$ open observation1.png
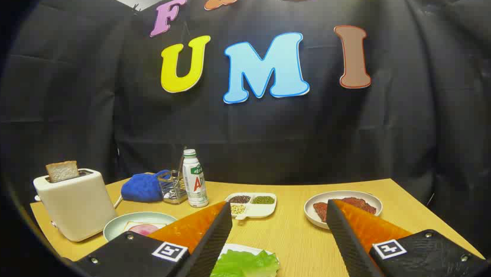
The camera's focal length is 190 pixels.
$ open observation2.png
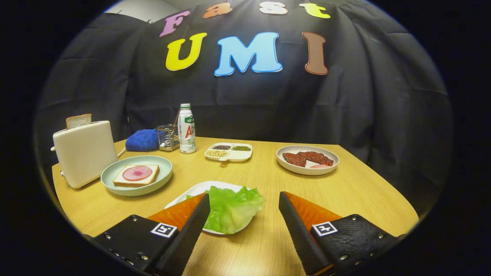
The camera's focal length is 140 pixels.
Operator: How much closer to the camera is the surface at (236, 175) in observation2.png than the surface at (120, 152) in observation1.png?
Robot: 0.748 m
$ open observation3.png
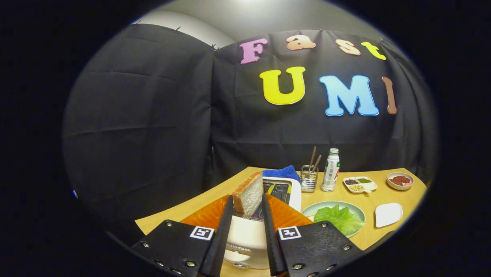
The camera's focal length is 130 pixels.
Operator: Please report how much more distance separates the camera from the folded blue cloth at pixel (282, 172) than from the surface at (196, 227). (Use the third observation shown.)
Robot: about 0.486 m
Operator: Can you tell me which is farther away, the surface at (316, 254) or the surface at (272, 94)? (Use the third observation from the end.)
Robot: the surface at (272, 94)
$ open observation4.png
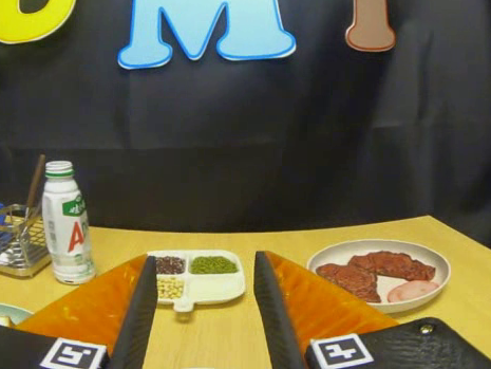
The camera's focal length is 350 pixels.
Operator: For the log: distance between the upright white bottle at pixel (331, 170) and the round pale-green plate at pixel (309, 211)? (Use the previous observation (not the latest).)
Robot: about 0.214 m
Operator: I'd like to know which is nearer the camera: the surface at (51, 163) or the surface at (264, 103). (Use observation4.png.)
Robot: the surface at (51, 163)
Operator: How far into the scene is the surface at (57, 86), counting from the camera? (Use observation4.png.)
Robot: about 0.634 m
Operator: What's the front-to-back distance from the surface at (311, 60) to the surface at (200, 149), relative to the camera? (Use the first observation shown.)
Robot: about 0.206 m
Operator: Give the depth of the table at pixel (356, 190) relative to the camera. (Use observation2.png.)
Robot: about 0.240 m
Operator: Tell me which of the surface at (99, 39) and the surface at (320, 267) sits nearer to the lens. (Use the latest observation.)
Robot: the surface at (320, 267)
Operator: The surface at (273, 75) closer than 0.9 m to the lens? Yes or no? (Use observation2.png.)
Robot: yes
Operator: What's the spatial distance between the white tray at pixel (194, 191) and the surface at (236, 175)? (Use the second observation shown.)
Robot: about 0.127 m
